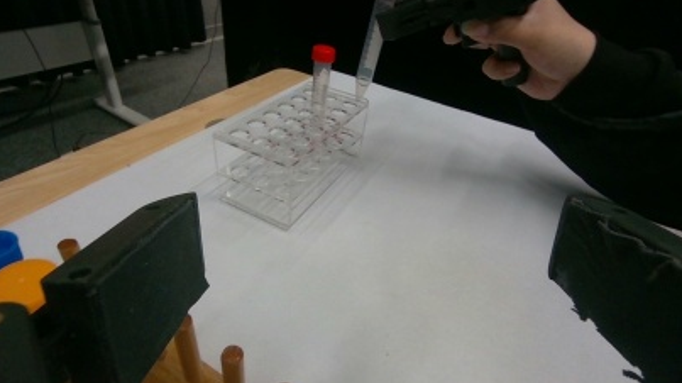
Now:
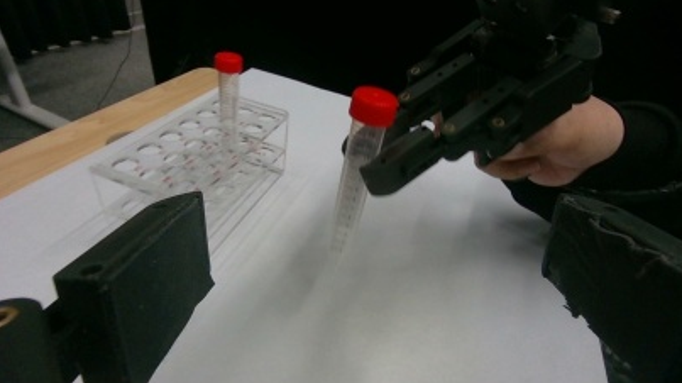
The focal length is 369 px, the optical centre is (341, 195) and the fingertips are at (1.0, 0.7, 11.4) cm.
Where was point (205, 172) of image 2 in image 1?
[303, 142]
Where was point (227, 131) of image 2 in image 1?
[317, 114]
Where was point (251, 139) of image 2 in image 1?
[337, 121]
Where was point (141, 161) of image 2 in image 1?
[251, 132]
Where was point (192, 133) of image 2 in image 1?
[288, 113]
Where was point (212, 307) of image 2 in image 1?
[289, 271]
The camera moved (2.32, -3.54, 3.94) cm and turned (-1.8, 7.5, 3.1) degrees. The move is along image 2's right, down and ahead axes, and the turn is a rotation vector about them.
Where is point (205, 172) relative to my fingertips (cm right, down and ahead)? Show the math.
In image 1: (303, 142)
Lens distortion: small
Corrected for the turn = (303, 142) rotated by (1.8, -7.5, -3.1) degrees = (250, 132)
Parallax in x = 250 - 205 = 45 px
Pixels from centre = 250 - 341 = -91 px
Depth = (focal length * move right - pixels from centre * move ahead) / parallax = (369 * 2.32 - (-91) * 3.94) / 45 = (856.08 - (-358.54)) / 45 = 1214.62 / 45 = 27.0 cm
Right of the camera = (x - centre x) * depth / focal length = (205 - 341) * 27.0 / 369 = -10.0 cm
Down from the camera = (y - centre y) * depth / focal length = (172 - 195) * 27.0 / 369 = -1.7 cm
Offset = (right, down, depth) - fingertips = (-10.0, -1.7, 27.0) - (1.0, 0.7, 11.4) = (-11.0, -2.4, 15.6) cm
If I closed now, would that point be between the fingertips? no
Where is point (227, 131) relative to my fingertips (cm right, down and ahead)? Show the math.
In image 1: (317, 114)
Lens distortion: small
Corrected for the turn = (317, 114) rotated by (1.8, -7.5, -3.1) degrees = (263, 103)
Parallax in x = 263 - 227 = 36 px
Pixels from centre = 263 - 341 = -78 px
Depth = (focal length * move right - pixels from centre * move ahead) / parallax = (369 * 2.32 - (-78) * 3.94) / 36 = (856.08 - (-307.32)) / 36 = 1163.4 / 36 = 32.3 cm
Right of the camera = (x - centre x) * depth / focal length = (227 - 341) * 32.3 / 369 = -10.0 cm
Down from the camera = (y - centre y) * depth / focal length = (131 - 195) * 32.3 / 369 = -5.6 cm
Offset = (right, down, depth) - fingertips = (-10.0, -5.6, 32.3) - (1.0, 0.7, 11.4) = (-11.0, -6.3, 20.9) cm
If I closed now, would that point be between the fingertips? no
